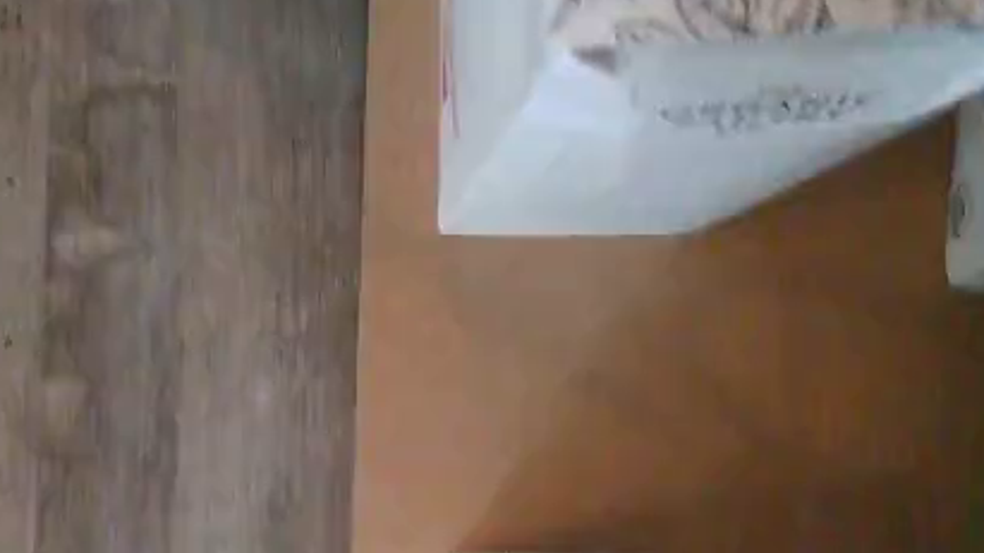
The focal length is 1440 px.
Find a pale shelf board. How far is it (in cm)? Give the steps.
Location: (621, 398)
Edges: (362, 253), (942, 253)
Apparent span = 942 - 362 = 580 px
Physical span ≈ 14.4 cm
Distance = focal length × physical span / apparent span = 1440 × 14.4 / 580 = 35.8 cm
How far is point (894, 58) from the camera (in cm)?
18.4
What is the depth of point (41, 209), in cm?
43.3
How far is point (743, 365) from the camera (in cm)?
35.9
